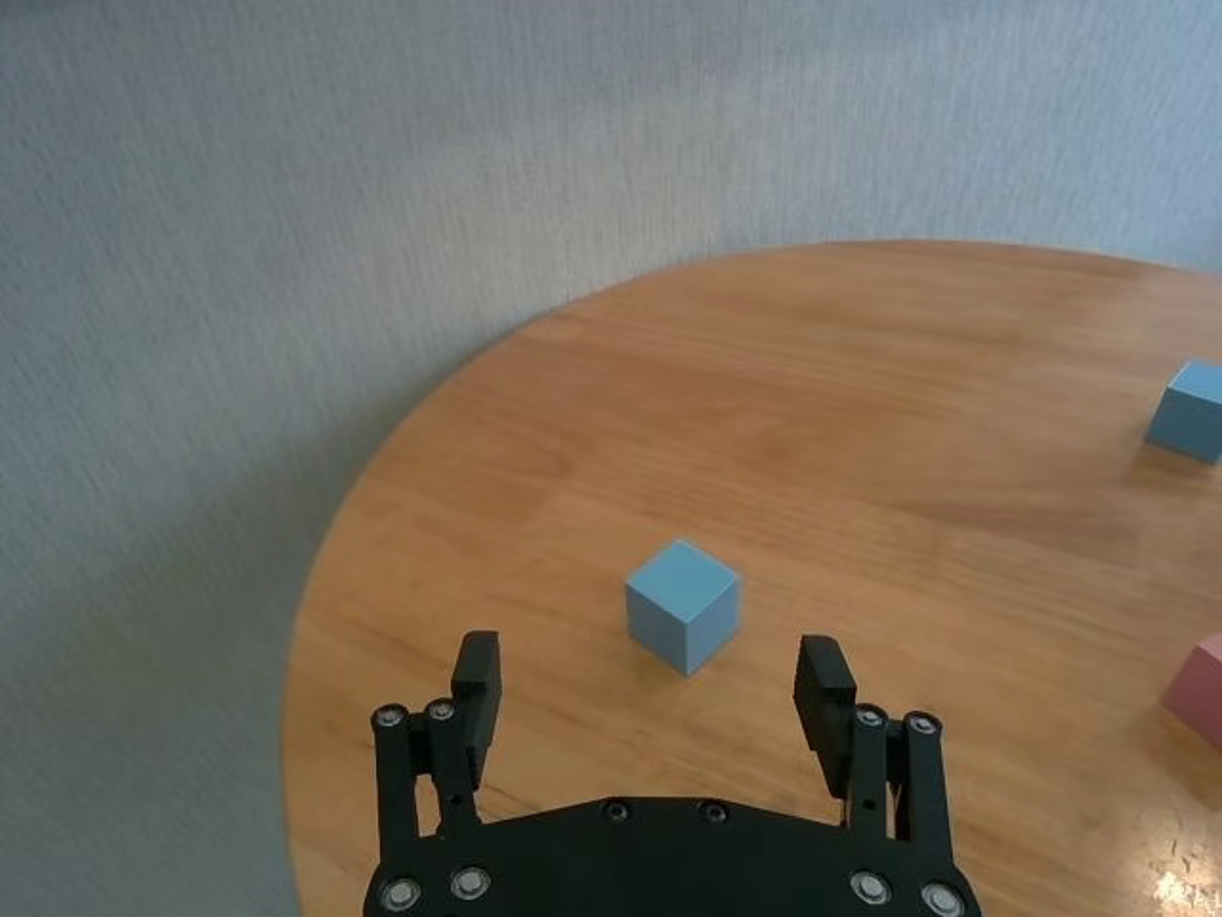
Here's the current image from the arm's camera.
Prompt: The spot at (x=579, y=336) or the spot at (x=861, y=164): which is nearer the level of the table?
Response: the spot at (x=579, y=336)

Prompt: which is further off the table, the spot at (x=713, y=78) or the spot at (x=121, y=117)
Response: the spot at (x=121, y=117)

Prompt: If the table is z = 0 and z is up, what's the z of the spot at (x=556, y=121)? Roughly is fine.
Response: about 12 cm

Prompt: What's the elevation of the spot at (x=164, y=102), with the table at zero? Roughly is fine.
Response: about 17 cm

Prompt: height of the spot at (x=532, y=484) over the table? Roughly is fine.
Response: about 0 cm

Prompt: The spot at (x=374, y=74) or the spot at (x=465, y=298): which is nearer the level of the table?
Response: the spot at (x=465, y=298)

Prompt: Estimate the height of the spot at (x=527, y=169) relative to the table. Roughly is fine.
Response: about 9 cm

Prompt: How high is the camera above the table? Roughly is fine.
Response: about 23 cm

